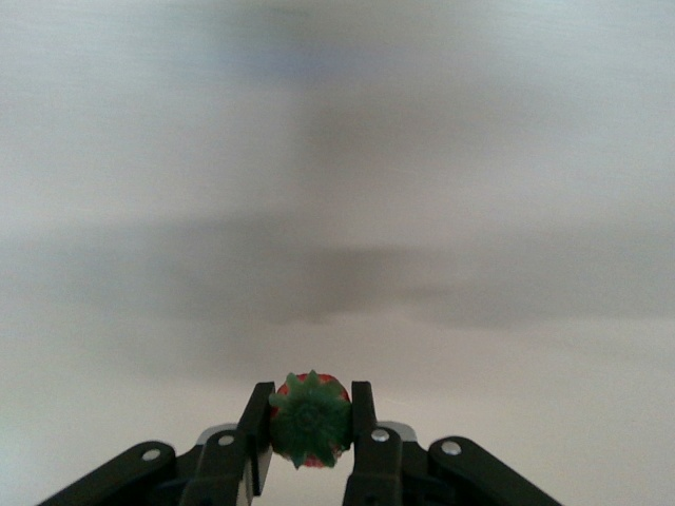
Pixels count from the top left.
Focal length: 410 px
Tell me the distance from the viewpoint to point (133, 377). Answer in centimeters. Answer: 29.3 cm.
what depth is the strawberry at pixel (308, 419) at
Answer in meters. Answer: 0.137 m.
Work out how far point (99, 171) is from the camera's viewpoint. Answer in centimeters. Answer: 20.7 cm.
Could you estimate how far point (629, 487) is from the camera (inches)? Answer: 10.0 in.
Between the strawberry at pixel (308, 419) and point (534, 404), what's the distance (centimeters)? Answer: 16.0 cm.
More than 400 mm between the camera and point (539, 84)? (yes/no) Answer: No.
